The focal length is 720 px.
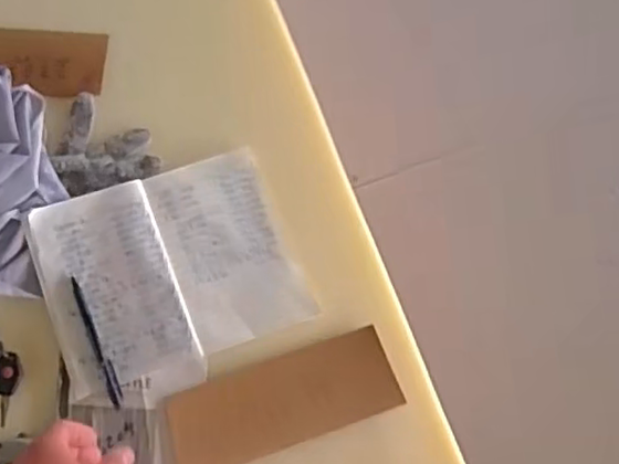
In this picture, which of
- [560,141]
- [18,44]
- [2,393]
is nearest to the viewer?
[2,393]

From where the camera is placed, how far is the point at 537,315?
1.561 m

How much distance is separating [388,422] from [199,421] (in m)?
0.190

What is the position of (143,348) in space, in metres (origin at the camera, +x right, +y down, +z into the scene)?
(-0.167, 0.116, 0.703)

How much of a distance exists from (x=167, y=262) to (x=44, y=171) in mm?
160

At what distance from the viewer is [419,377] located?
772 millimetres

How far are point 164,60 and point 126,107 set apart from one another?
0.232 ft

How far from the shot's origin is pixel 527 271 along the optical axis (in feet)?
5.177

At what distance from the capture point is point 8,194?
2.253ft

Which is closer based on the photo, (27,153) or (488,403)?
(27,153)

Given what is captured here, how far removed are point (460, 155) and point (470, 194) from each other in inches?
3.41

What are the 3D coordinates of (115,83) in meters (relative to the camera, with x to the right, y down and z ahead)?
(-0.213, -0.165, 0.765)

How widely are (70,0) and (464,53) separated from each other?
100.0cm

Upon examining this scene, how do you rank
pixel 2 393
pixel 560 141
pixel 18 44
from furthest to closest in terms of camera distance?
pixel 560 141, pixel 18 44, pixel 2 393

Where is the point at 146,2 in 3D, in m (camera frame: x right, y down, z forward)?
(-0.185, -0.262, 0.796)

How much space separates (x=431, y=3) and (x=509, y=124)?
30.3 cm

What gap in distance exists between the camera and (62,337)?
684mm

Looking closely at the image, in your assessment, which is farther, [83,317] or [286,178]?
[286,178]

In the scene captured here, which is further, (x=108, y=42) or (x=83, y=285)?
(x=108, y=42)

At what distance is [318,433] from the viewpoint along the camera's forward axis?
74.3 cm

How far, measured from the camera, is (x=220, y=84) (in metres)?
0.793

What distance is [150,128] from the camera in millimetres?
765

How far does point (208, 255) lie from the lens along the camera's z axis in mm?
740
